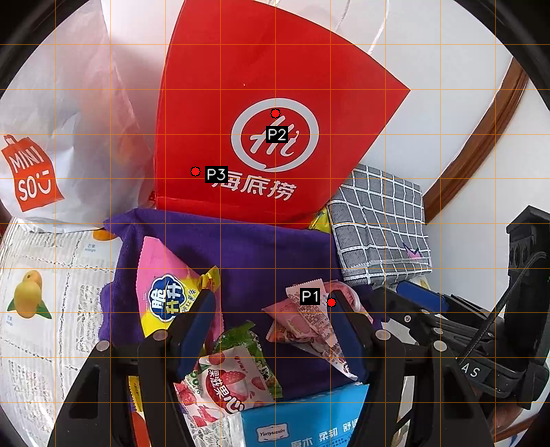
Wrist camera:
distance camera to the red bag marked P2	16.3 cm
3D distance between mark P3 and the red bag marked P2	10.0 cm
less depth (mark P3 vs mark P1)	mark P1
